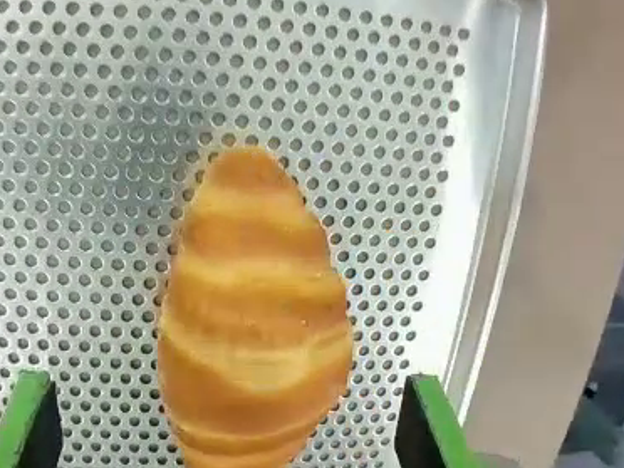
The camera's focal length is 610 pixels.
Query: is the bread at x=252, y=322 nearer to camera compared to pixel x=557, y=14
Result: yep
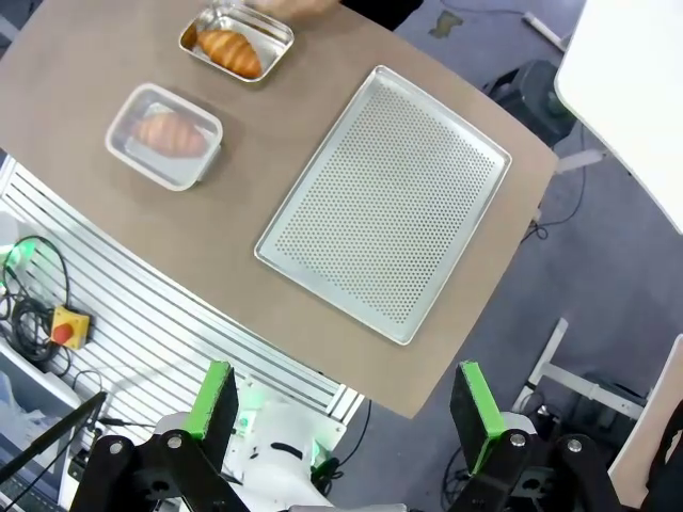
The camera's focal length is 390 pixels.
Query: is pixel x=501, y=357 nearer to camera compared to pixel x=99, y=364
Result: nope
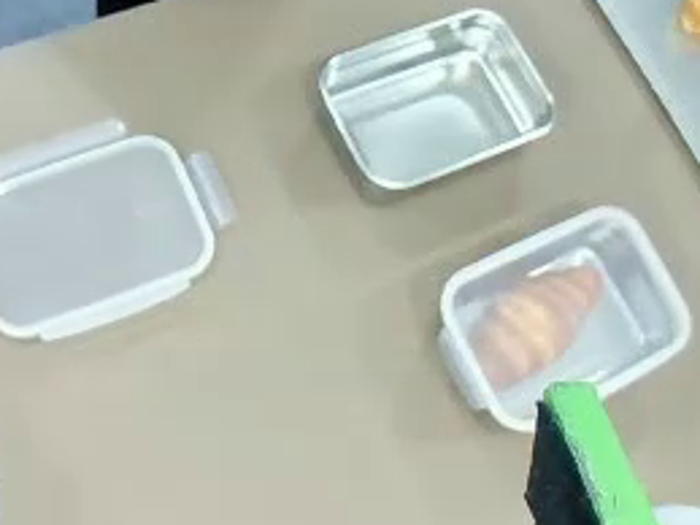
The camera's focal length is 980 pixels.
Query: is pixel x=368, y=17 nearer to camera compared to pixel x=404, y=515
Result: nope
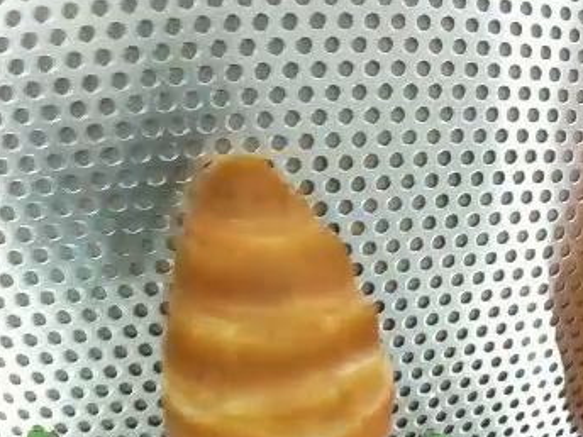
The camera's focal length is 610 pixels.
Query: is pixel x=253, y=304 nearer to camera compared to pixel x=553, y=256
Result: yep
